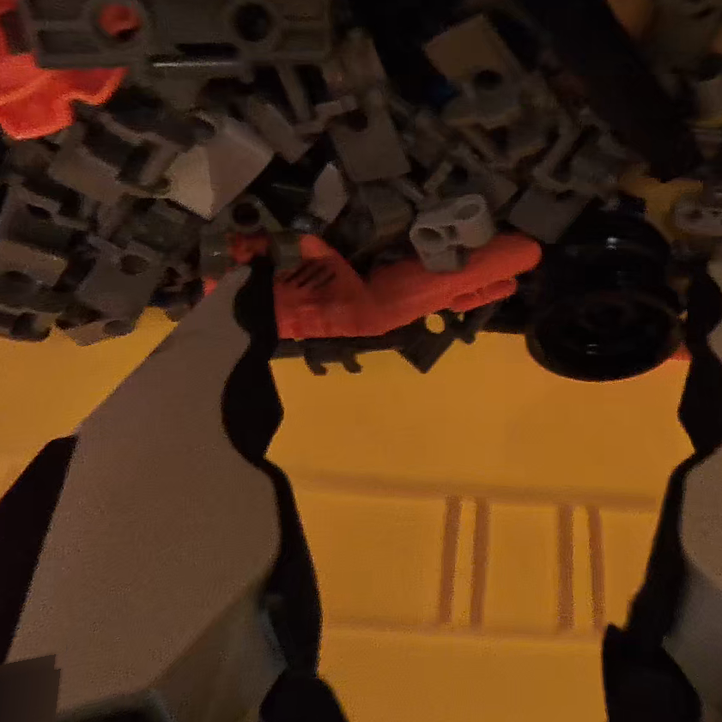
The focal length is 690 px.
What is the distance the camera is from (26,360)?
177 millimetres

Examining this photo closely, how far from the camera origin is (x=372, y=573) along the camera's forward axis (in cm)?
14.1

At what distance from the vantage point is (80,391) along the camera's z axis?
0.558 feet

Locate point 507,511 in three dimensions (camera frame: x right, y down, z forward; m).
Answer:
(0.031, 0.030, 0.141)

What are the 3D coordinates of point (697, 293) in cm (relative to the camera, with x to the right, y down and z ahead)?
(6.0, -1.2, 11.2)

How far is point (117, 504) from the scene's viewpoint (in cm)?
8.6

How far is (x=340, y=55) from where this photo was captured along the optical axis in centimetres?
10.6

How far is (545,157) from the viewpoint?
111 mm

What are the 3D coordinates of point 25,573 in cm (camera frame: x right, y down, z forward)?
(-3.3, 2.1, 8.0)

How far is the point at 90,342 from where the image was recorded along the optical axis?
0.17 m

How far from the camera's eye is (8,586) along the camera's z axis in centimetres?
7.9

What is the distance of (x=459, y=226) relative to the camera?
122 mm
